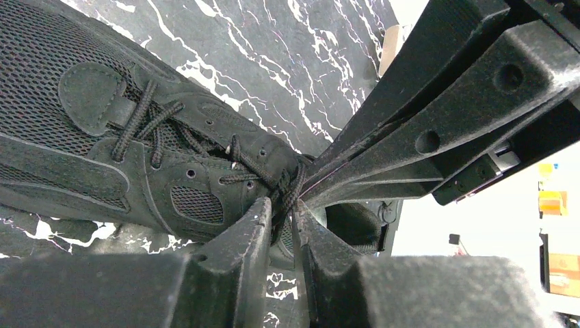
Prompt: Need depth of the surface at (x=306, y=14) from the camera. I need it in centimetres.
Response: From where the picture was taken, the surface at (x=306, y=14) is about 34.2 centimetres away.

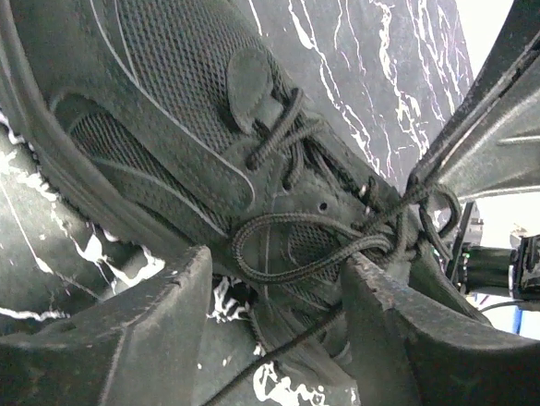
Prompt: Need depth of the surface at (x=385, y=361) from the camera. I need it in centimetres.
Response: From where the picture was taken, the surface at (x=385, y=361) is about 8.7 centimetres away.

